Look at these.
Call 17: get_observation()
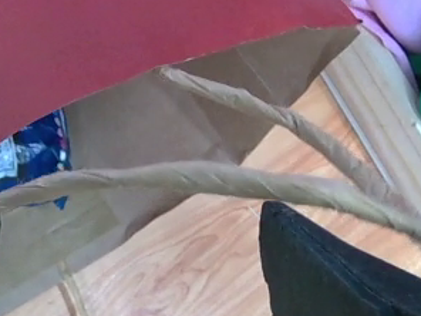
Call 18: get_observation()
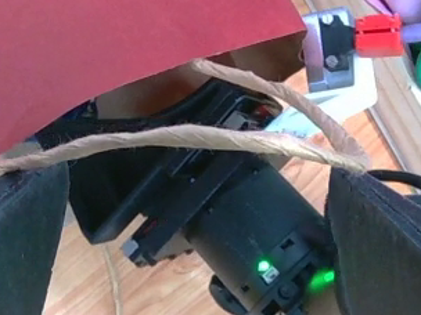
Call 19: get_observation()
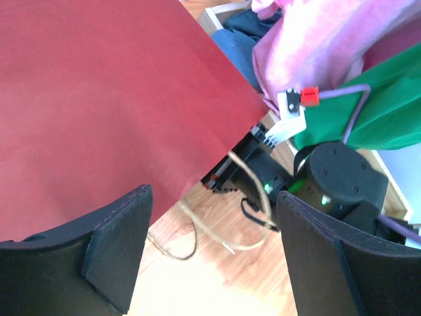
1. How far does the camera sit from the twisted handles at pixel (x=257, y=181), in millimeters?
280 mm
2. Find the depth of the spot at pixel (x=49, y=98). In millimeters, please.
214 mm
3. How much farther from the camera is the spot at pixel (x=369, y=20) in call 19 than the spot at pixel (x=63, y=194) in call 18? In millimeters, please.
186 mm
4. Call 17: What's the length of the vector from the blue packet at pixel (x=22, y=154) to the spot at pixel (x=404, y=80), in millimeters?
261 mm
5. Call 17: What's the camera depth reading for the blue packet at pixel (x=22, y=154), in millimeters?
277 mm
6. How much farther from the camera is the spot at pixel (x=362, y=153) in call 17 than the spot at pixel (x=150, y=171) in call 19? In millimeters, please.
198 mm
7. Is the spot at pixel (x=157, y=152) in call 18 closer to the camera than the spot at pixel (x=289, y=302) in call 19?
yes
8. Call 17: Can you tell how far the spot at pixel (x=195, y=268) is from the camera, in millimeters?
357 mm
